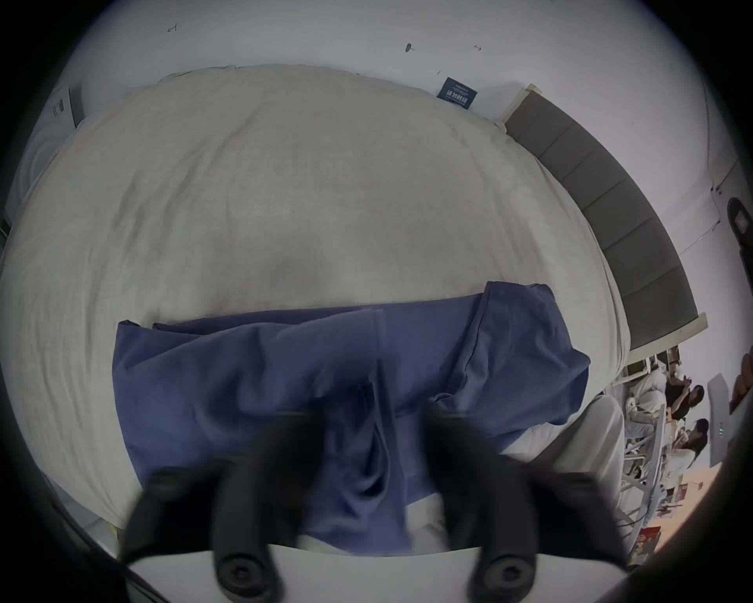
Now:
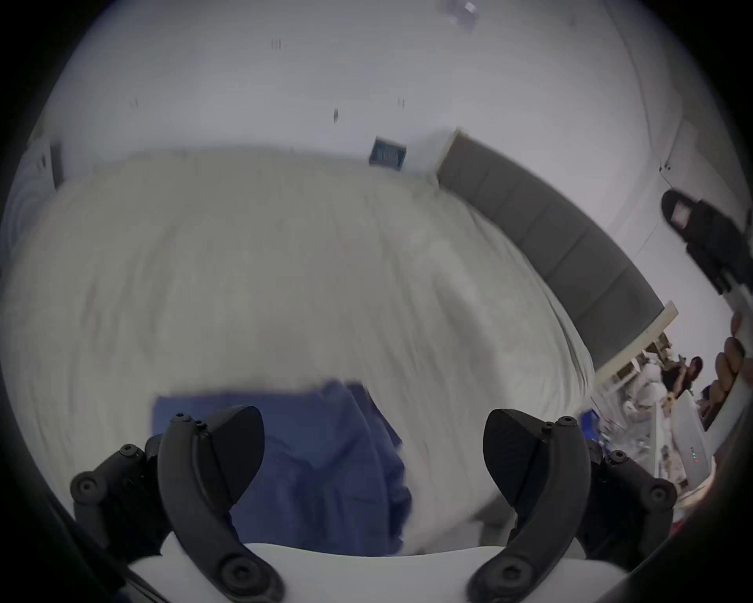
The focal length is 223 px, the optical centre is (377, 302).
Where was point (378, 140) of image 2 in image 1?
[449, 80]
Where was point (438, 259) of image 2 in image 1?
[525, 203]
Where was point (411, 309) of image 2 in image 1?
[513, 242]
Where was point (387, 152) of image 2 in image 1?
[457, 93]
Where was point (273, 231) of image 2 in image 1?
[376, 137]
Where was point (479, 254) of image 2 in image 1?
[552, 209]
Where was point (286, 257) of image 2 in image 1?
[397, 163]
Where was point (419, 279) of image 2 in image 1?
[514, 216]
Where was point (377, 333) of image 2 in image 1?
[493, 257]
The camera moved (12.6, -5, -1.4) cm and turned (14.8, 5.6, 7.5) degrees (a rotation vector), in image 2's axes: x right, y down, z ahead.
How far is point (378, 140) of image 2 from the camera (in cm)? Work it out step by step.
Match in image 1: (449, 80)
Lens distortion: too large to triangulate
Estimated depth ≈ 89.7 cm
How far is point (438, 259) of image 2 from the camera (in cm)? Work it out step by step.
Match in image 1: (525, 203)
Lens distortion: too large to triangulate
Estimated depth ≈ 49.1 cm
